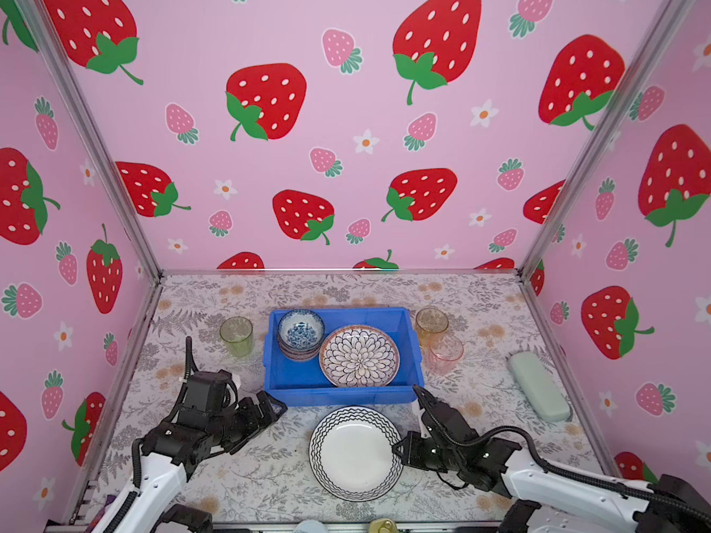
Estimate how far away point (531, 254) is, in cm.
121.9
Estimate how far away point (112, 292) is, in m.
1.039
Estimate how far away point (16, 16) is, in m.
0.715
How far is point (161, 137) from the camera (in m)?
0.937
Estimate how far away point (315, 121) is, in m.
0.921
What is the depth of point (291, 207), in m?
1.096
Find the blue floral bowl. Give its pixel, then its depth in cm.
(300, 329), 100.8 cm
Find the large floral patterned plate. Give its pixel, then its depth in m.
(353, 356), 1.027 m
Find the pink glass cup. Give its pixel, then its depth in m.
(445, 353), 1.036 m
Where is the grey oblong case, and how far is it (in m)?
(527, 369), 0.982 m
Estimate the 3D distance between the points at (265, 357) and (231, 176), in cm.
48.8
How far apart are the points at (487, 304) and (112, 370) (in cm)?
107.8
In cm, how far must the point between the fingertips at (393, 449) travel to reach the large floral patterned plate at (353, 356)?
26.0
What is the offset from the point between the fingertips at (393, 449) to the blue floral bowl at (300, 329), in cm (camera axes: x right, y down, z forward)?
-21.2, -25.5, 15.0
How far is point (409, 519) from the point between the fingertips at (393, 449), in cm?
13.8
